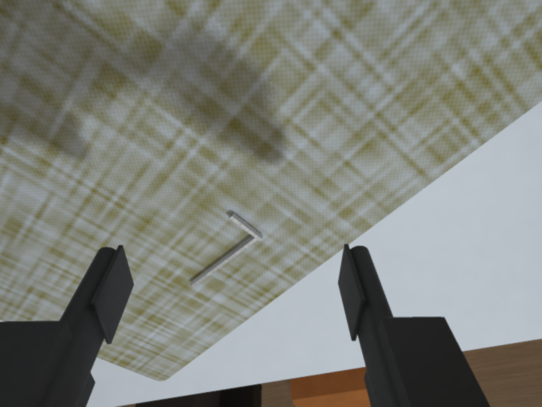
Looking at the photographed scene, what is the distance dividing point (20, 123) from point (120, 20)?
2.93 inches

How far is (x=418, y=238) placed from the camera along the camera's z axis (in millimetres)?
217

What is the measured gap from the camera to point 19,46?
153 millimetres

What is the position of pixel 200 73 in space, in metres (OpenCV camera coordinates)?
(-0.031, -0.058, 0.159)

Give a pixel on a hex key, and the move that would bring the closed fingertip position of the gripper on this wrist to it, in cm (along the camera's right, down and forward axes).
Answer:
(234,252), offset (-0.8, 0.6, 7.7)

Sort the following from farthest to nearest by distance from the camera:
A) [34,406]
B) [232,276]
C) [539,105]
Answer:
[232,276] → [539,105] → [34,406]

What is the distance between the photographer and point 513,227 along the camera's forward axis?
212mm

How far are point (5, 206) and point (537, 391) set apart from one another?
271.5cm

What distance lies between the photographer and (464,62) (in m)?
0.156

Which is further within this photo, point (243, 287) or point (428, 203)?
point (243, 287)

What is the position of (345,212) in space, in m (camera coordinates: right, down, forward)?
(0.042, 0.005, 0.205)

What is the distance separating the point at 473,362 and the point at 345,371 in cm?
90.3

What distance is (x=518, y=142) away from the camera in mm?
180

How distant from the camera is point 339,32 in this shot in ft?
0.490

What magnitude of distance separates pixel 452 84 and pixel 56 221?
22.1 centimetres

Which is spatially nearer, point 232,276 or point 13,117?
point 13,117

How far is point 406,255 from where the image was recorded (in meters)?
0.226

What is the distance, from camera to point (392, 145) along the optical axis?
0.180 m
